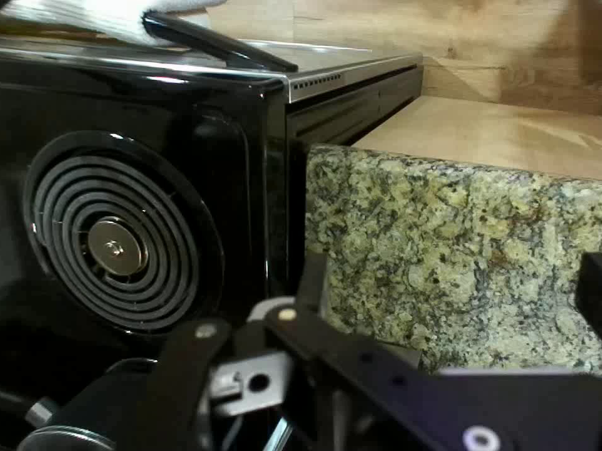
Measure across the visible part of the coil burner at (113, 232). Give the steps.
Physical size ≈ 18.7 cm
Opposite edges: (74, 156), (163, 328)
Size in the image = √((163 − 74)² + (328 − 156)²) = 194 px
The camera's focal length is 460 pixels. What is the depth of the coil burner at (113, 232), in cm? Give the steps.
Depth = focal length × physical size ÷ size in the image = 460 × 18.7 ÷ 194 = 44.3 cm
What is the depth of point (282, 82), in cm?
40.3
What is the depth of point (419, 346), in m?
0.488
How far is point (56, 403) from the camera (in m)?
0.488
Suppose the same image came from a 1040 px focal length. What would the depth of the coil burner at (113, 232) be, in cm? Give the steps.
Depth = focal length × physical size ÷ size in the image = 1040 × 18.7 ÷ 194 = 100.2 cm
